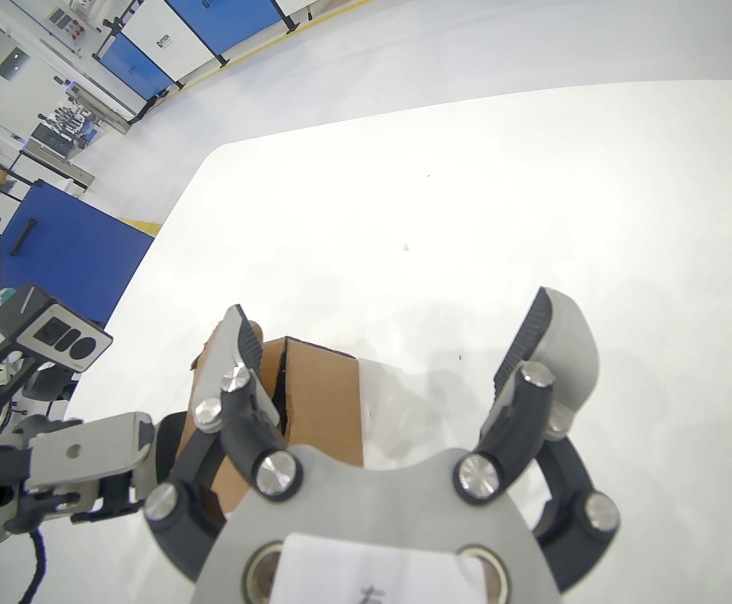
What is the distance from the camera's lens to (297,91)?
6.686 feet

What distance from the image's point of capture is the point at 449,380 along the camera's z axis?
0.612 feet

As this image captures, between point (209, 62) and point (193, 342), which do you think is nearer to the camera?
point (193, 342)

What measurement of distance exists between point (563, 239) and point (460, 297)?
0.266 ft

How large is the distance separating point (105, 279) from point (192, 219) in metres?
0.886

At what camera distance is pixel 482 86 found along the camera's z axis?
1.220 metres

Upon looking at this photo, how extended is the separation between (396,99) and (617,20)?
39.63 inches

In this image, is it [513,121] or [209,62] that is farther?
[209,62]

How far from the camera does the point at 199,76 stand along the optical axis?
3554 millimetres

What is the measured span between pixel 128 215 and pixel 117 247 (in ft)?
7.289

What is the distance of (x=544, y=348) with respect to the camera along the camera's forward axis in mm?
78

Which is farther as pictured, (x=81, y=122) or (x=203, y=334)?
(x=81, y=122)

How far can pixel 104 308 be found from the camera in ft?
3.254

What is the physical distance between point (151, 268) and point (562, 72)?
1.544 metres

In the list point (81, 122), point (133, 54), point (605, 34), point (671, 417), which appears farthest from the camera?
point (81, 122)

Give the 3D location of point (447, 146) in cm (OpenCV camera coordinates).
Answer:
(7.7, -14.3, 27.2)

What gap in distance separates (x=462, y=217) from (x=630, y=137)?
0.133 metres

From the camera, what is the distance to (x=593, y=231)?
7.24 inches

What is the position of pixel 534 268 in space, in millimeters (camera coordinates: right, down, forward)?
(115, -15, 192)

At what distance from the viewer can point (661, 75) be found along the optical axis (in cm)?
85.6

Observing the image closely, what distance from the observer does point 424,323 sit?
21.0cm

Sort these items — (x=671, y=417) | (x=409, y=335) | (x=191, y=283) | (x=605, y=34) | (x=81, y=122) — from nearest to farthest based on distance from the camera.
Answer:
(x=671, y=417), (x=409, y=335), (x=191, y=283), (x=605, y=34), (x=81, y=122)

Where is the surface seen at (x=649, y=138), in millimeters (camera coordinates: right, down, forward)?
(204, -112, 188)
